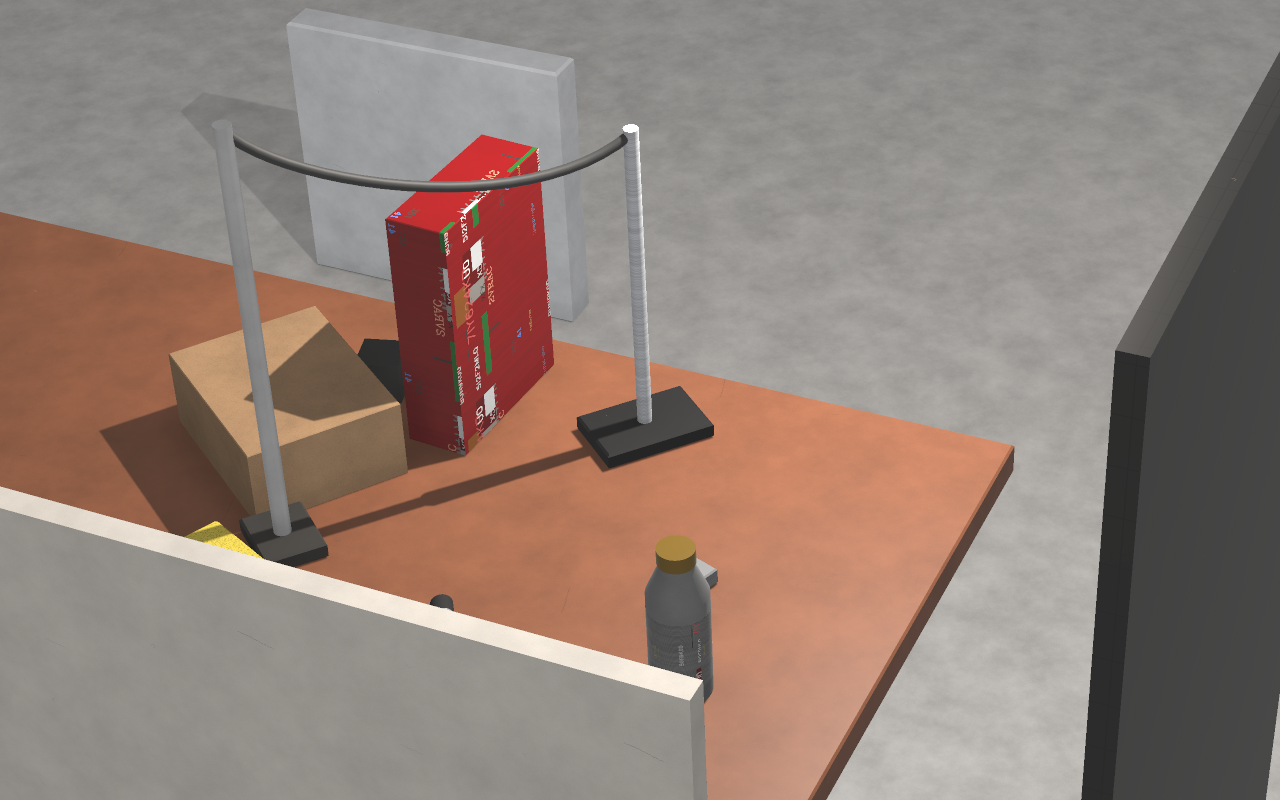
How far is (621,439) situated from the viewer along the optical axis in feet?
7.54

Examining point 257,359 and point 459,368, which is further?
point 459,368

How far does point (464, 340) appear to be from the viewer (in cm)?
225.7

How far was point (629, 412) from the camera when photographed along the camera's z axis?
91.69 inches

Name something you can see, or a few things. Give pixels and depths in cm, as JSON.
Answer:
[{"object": "box", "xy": [471, 296], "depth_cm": 224.8}]

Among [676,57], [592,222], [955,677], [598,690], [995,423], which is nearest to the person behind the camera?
[598,690]

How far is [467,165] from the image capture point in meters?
2.27

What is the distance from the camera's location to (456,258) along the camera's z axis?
7.248 ft

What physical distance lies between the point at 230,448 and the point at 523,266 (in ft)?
0.97

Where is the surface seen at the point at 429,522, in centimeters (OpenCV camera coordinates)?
(-17.5, 10.2, 223.9)

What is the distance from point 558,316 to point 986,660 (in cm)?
96.0

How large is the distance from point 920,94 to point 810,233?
47.1 centimetres

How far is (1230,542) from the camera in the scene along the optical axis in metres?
1.89

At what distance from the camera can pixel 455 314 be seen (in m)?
2.23

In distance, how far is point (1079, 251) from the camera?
4.07 metres

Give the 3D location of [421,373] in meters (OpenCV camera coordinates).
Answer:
(-0.186, -0.023, 2.283)

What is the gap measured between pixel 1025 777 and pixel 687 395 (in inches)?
39.77

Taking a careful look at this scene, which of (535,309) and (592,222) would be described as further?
(592,222)
